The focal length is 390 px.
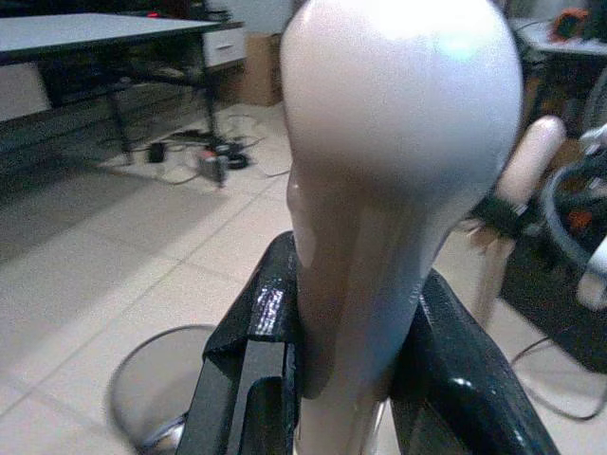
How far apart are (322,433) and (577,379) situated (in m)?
1.032

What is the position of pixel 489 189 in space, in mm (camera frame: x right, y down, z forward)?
(27, -6, 57)

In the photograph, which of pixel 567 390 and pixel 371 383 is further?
pixel 567 390

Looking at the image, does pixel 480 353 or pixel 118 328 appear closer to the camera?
pixel 480 353

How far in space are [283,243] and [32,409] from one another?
0.971 metres

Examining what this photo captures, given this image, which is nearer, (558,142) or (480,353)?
(480,353)

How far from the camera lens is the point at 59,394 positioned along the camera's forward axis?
0.808 metres

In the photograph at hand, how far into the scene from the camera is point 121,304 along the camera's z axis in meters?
0.992

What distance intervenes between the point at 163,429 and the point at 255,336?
30.34 inches

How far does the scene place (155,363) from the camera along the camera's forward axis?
650 mm

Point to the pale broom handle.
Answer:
(379, 218)

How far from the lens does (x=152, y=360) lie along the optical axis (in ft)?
2.109

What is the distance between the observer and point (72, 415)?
77.4 cm

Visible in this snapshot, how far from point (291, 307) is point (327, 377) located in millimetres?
14

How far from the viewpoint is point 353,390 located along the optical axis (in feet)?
0.226

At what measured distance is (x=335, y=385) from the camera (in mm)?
69

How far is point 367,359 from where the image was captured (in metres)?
0.063

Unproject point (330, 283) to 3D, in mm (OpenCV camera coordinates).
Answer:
(3, 8, 55)
